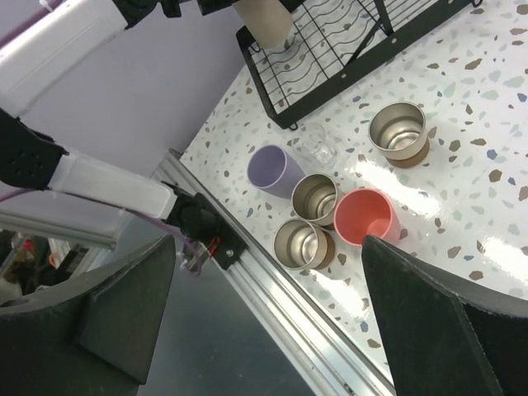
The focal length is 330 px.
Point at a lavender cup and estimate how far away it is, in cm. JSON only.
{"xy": [268, 169], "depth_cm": 57.4}
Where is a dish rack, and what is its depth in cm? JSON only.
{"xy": [340, 40], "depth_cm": 66.3}
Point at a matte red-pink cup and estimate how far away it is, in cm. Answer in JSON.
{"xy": [364, 214], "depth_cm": 47.0}
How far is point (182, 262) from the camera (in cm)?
71.0
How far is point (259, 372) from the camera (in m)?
0.54
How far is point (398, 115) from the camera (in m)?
0.49
